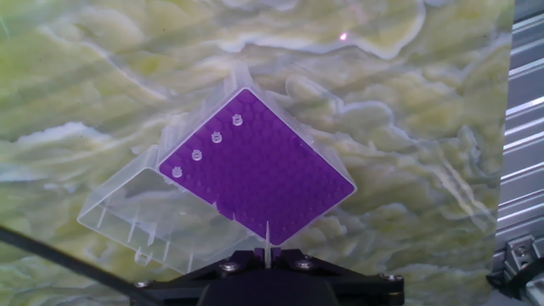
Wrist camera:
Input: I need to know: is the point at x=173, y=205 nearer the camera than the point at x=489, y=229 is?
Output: yes
